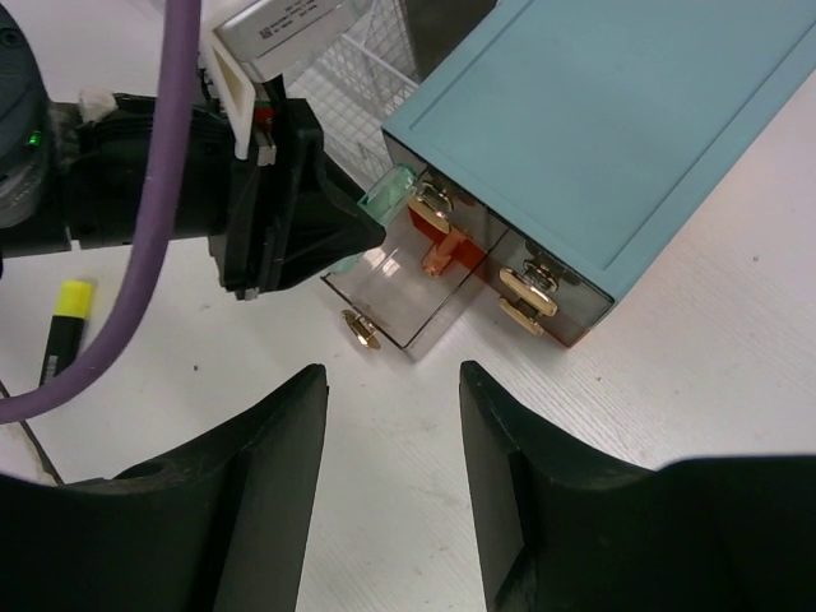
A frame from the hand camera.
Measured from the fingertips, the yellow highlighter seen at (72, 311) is 41.6 centimetres away.
